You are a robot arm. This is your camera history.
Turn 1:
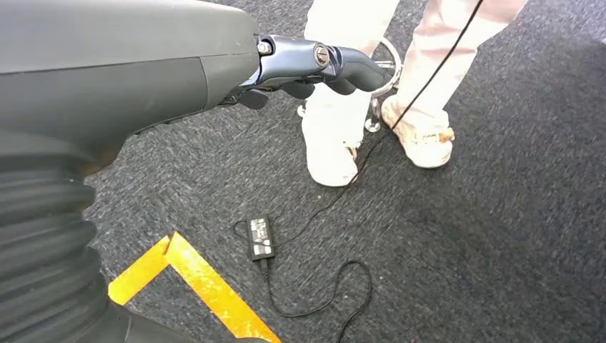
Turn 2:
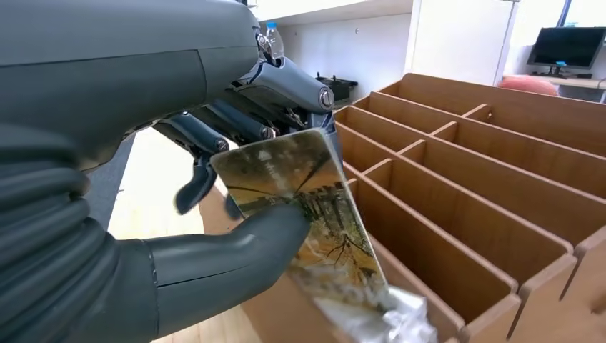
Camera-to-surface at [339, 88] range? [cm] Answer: ~83.5 centimeters
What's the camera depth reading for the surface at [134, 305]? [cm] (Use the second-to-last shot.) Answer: ~57.4 centimeters
